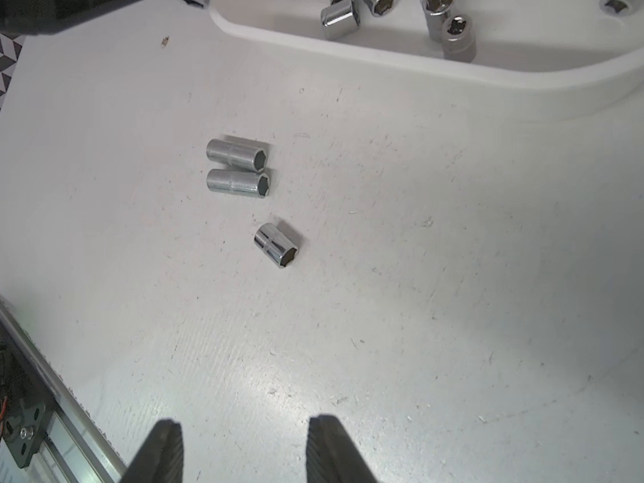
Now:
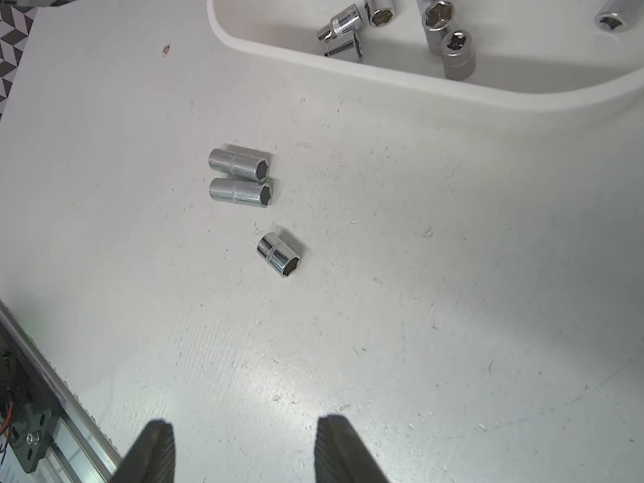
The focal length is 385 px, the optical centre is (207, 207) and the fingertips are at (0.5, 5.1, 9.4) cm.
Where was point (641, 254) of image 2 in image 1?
out of view
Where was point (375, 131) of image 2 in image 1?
[374, 120]
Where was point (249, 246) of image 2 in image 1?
[246, 238]
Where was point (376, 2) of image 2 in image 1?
out of view
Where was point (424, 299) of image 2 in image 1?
[423, 289]
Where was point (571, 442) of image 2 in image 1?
[574, 435]
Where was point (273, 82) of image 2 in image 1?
[272, 71]
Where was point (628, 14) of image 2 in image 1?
out of view
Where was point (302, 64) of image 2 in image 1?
[301, 47]
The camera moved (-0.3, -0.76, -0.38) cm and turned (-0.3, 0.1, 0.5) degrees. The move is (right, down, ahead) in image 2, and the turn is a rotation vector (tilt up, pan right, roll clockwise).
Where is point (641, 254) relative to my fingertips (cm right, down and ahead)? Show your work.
Same point in image 1: out of view, so can't triangulate
Depth ≈ 16.0 cm
Right of the camera ≈ 18.1 cm
Down from the camera ≈ 1.8 cm
From the fingertips = (right, down, depth) − fingertips = (18.1, 1.8, 16.0) − (0.5, 5.1, 9.4) = (17.6, -3.3, 6.6) cm
Between the fingers? no
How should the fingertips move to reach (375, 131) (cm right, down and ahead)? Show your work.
Same point in image 1: (374, 120)
Lens distortion: small, but non-square pixels can throw off triangulation
Depth ≈ 23.2 cm
Right of the camera ≈ 10.1 cm
Down from the camera ≈ -4.3 cm
From the fingertips = (right, down, depth) − fingertips = (10.1, -4.3, 23.2) − (0.5, 5.1, 9.4) = (9.6, -9.4, 13.8) cm
Between the fingers? no
